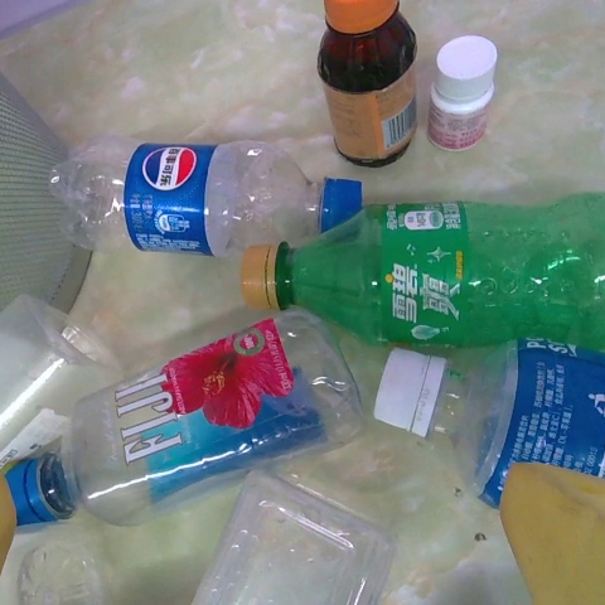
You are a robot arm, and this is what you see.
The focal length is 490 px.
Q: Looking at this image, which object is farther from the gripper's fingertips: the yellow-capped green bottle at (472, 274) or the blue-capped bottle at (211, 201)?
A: blue-capped bottle
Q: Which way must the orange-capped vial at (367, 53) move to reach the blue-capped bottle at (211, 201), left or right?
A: left
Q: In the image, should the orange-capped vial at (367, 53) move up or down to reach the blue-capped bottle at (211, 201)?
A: down
